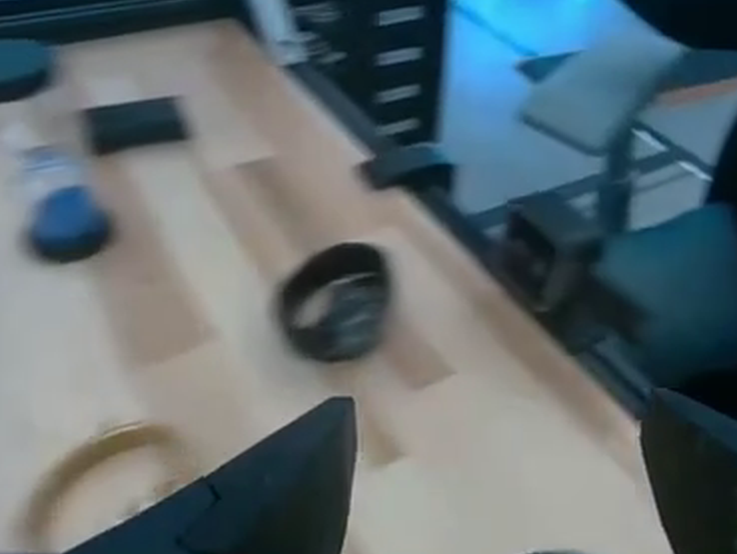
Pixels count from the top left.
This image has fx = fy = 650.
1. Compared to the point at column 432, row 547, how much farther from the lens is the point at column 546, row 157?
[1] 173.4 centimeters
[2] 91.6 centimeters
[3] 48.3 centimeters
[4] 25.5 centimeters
[1] 173.4 centimeters
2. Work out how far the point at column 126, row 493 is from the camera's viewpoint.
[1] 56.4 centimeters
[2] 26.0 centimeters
[2] 26.0 centimeters
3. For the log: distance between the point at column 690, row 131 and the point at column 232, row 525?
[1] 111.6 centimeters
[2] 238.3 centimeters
[2] 238.3 centimeters
